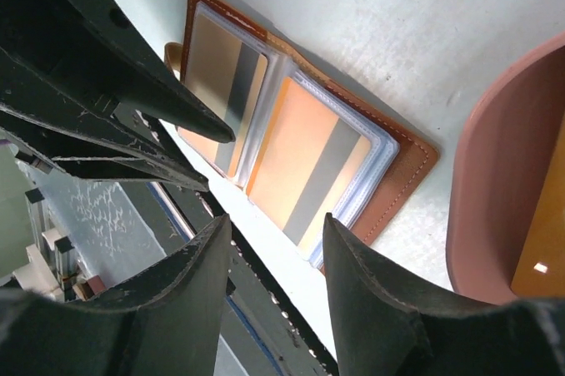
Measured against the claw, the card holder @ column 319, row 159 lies right.
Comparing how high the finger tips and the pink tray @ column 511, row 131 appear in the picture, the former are lower.
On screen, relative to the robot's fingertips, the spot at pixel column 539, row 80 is higher.
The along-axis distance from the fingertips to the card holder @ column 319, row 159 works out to 3.7 centimeters.
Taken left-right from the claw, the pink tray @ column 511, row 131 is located 6.7 centimeters to the right.
